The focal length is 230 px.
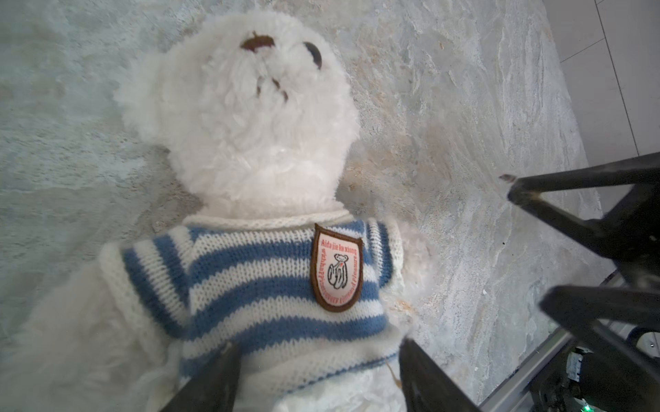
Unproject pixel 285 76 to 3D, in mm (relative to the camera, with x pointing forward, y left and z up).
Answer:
(111, 16, 65)

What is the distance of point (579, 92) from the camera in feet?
1.57

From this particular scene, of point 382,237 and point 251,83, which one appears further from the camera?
point 382,237

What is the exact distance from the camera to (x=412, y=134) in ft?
0.88

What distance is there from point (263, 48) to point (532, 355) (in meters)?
0.45

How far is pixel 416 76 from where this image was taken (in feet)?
0.93

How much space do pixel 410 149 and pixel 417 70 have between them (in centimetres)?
10.0

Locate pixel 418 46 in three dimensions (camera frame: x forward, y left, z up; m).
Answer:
(0.290, -0.127, 0.204)

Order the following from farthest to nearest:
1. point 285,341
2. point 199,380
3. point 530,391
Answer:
point 530,391, point 285,341, point 199,380

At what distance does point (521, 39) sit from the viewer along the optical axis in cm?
39.4

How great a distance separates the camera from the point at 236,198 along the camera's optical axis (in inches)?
4.58

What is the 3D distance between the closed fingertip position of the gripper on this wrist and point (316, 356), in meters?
0.003

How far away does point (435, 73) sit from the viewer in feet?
0.97

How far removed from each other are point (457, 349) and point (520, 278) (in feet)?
0.50

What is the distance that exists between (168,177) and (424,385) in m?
0.19

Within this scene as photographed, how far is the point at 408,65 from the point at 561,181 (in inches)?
8.35

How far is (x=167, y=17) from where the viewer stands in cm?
17.9

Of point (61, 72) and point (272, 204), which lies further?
point (61, 72)

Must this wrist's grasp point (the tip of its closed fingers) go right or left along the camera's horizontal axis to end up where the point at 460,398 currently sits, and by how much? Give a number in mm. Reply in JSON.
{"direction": "right", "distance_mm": 39}

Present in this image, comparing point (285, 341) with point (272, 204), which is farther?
point (272, 204)

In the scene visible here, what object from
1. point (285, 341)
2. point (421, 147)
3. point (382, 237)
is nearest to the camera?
point (285, 341)

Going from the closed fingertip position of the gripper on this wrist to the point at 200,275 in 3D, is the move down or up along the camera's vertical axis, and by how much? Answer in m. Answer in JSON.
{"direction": "up", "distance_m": 0.028}

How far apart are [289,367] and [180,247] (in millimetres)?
69

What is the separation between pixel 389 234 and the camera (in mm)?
146

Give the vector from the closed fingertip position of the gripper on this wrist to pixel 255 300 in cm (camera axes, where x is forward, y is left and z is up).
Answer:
(0.7, 2.7, 1.7)

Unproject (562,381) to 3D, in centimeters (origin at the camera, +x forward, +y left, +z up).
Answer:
(30.9, -33.0, -20.3)

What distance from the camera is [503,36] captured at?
37.2 centimetres
